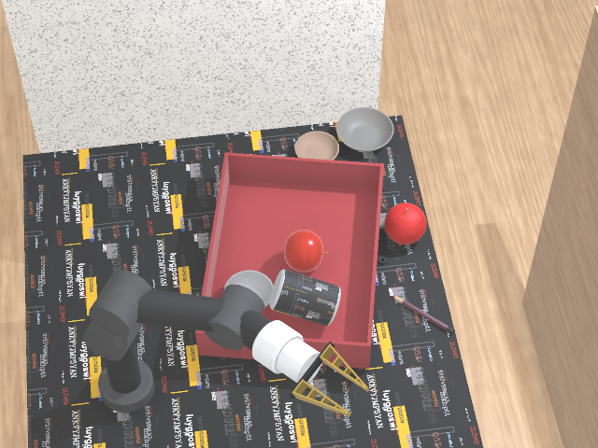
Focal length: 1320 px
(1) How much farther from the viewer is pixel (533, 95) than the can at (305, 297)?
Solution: 1.44 m
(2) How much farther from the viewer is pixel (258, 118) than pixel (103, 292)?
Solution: 0.98 m
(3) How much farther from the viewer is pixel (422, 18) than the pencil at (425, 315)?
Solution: 1.55 m
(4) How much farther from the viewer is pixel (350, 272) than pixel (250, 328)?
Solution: 0.39 m
